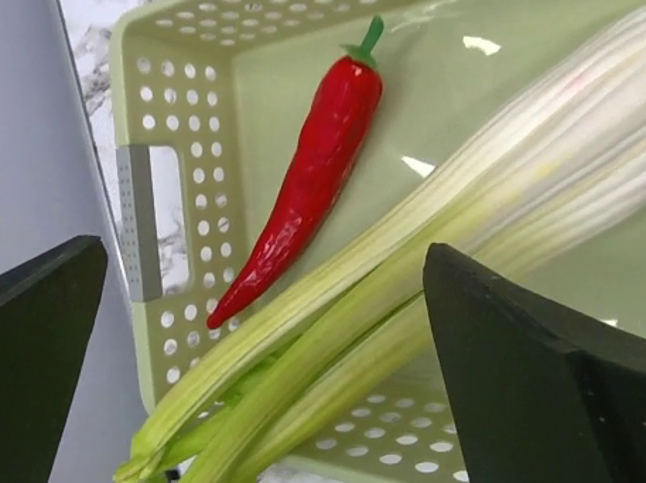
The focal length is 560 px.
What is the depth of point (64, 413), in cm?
12.4
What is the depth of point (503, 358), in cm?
9.5
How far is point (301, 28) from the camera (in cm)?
29.7
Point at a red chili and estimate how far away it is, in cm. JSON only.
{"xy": [337, 124], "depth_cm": 26.8}
